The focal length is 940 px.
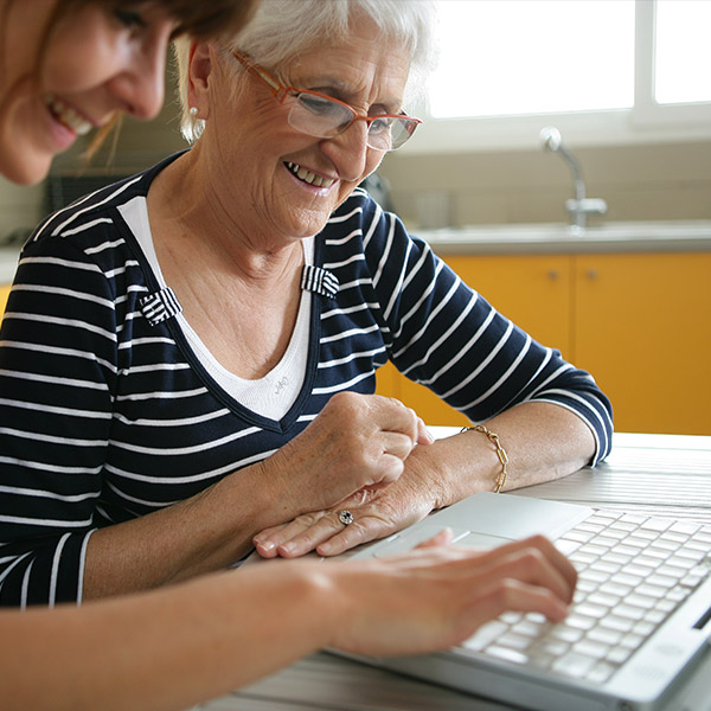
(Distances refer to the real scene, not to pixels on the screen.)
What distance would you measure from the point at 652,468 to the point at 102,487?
27.7 inches

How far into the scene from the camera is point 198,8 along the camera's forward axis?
0.66 m

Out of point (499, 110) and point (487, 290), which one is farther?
point (499, 110)

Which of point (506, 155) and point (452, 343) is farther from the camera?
point (506, 155)

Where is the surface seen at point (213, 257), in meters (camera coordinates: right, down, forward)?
(-0.18, -0.13, 1.23)

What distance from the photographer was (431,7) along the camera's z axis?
1.18m

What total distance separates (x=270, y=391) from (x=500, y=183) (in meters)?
2.62

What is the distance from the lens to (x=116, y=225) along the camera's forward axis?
1149mm

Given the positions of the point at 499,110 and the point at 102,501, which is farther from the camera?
the point at 499,110

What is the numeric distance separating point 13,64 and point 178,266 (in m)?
0.53

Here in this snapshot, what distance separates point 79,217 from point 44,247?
0.06m

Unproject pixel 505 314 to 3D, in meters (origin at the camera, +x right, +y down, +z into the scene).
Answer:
(0.46, -0.13, 2.91)

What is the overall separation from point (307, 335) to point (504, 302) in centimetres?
173

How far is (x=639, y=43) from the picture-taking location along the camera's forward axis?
3.41 m

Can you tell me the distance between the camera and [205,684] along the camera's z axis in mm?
550

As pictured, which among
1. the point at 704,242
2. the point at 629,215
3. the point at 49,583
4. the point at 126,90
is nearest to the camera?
the point at 126,90

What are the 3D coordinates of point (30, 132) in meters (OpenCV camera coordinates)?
(-0.25, -0.17, 0.72)

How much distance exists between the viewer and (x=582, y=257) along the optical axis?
2.81m

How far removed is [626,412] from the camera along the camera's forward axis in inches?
113

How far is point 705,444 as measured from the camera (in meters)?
1.36

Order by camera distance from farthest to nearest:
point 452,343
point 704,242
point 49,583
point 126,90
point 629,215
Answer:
point 629,215, point 704,242, point 452,343, point 49,583, point 126,90

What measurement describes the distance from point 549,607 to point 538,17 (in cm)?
330

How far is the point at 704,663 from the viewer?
2.22 feet
